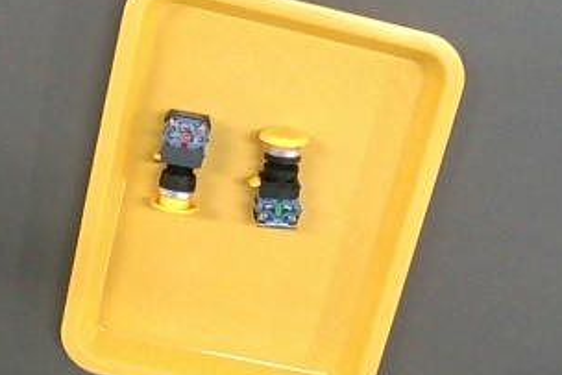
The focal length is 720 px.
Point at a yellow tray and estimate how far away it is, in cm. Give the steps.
Position in the image: (207, 302)
Opposite edges: (95, 162), (415, 240)
Size in pixels = √((415 - 95)² + (240 - 162)²) = 329 px
Real size ≈ 26.2 cm
Depth = focal length · real size / size in pixels = 720 · 26.2 / 329 = 57.3 cm
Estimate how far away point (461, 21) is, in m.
0.57
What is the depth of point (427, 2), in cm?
56.4
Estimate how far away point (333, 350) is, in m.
0.63
